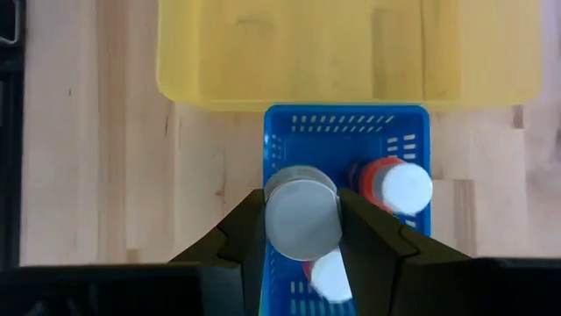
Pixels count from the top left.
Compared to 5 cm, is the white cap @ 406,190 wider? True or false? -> False
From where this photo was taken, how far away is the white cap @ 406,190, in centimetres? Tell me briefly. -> The range from the camera to the white cap @ 406,190 is 14.9 cm.
